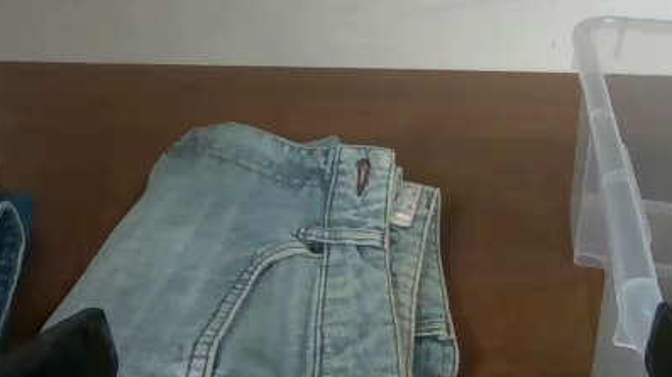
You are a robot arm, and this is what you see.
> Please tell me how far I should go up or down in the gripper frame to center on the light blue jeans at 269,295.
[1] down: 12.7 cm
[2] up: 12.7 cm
1
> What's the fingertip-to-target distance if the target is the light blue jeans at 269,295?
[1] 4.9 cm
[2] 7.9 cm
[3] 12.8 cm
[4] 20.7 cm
4
